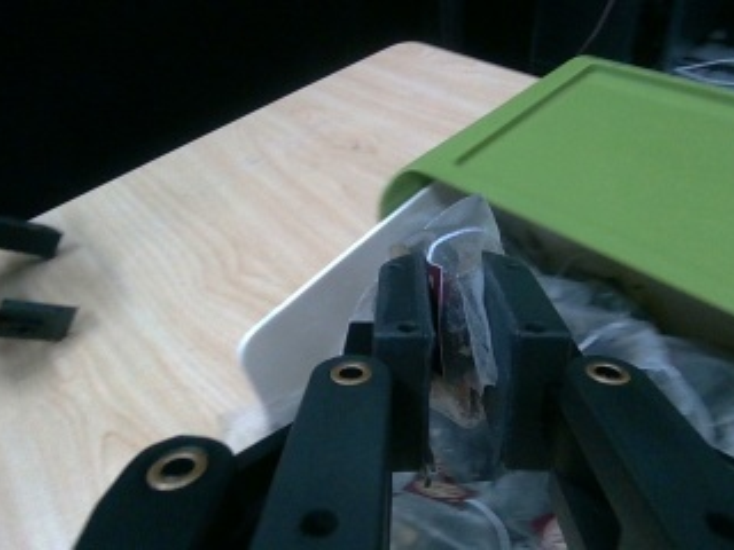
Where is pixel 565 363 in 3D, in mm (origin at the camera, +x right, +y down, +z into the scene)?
(31, 14, 75)

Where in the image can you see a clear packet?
[462,301]

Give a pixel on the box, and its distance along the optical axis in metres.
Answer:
(294, 312), 0.171 metres

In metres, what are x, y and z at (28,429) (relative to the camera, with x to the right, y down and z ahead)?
(-0.186, 0.086, 0.285)

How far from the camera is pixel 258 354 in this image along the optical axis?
167mm

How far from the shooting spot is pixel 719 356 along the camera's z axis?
0.477ft

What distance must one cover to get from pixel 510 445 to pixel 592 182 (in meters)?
0.124

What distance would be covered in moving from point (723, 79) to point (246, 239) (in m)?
1.837

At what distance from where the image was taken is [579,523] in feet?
0.223

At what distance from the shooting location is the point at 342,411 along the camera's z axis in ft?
0.216

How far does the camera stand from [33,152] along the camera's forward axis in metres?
0.751

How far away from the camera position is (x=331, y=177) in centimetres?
41.9

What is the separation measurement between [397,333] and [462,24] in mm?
1566

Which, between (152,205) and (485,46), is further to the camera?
(485,46)

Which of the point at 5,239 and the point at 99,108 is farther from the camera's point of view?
the point at 99,108

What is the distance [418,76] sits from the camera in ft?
1.748

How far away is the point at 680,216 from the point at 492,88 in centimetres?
38.2

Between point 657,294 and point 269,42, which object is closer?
point 657,294

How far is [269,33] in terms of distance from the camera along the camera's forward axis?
97.5 cm
